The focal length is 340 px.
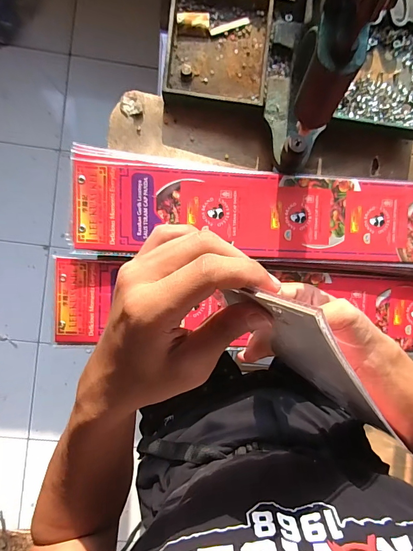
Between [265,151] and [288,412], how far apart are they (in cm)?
37.4

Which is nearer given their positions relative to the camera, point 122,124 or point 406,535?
point 406,535

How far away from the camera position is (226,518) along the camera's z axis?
0.745ft

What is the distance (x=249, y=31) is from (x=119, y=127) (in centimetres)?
21.8

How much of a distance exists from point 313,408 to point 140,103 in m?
0.496

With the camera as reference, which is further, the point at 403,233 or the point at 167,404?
the point at 167,404

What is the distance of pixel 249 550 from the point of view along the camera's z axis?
19.2 cm

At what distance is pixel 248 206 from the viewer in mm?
469

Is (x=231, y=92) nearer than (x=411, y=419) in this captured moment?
No

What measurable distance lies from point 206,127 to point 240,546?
492 millimetres

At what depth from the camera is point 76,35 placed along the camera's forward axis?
1.395m

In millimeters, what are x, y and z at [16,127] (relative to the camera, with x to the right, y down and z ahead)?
(-639, -488, 1340)

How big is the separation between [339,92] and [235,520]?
1.230 ft

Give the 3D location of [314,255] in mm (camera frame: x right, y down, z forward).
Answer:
(151, -23, 468)

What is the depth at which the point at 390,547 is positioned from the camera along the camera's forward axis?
0.186 m

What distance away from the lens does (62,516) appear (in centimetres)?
28.1

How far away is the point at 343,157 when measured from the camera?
0.509 meters

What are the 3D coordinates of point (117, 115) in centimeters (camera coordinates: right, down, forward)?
(-11.4, -20.5, 51.0)

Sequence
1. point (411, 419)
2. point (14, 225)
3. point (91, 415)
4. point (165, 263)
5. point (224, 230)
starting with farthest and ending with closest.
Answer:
point (14, 225), point (224, 230), point (411, 419), point (91, 415), point (165, 263)

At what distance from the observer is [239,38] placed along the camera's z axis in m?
0.517

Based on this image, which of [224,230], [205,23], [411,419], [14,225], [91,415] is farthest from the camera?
[14,225]

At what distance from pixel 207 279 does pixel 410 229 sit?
16.56 inches

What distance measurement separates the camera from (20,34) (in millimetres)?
1369
